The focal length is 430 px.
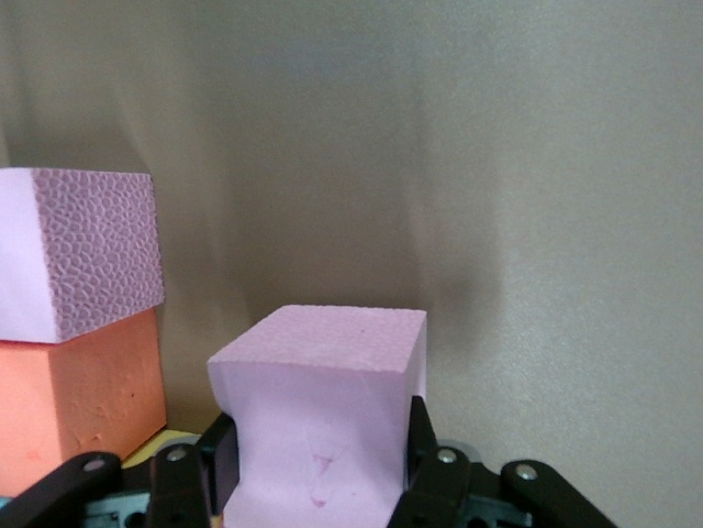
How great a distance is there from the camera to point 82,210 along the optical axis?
0.506 feet

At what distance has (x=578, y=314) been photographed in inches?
6.47

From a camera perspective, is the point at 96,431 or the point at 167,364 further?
the point at 167,364

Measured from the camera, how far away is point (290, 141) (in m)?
0.176

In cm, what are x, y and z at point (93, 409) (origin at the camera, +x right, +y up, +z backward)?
(-10.3, -5.5, -16.6)

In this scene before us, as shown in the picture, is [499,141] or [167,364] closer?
[499,141]

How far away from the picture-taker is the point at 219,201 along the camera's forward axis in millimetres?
187

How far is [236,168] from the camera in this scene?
0.598 ft

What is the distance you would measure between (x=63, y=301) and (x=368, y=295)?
0.367 feet

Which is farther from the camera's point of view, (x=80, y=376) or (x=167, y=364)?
(x=167, y=364)

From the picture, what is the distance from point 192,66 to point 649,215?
189mm

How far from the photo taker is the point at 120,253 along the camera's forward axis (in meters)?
0.172

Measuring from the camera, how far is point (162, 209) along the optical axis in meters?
0.193

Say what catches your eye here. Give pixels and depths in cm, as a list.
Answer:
- orange block (77, 400): 15.8 cm
- pink block (320, 424): 12.2 cm
- purple-ish block (81, 248): 15.4 cm

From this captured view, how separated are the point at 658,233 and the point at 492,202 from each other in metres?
0.060

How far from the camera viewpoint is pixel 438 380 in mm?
180

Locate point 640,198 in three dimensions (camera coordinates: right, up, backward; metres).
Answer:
(0.104, 0.025, -0.153)

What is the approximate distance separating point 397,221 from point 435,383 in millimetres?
70
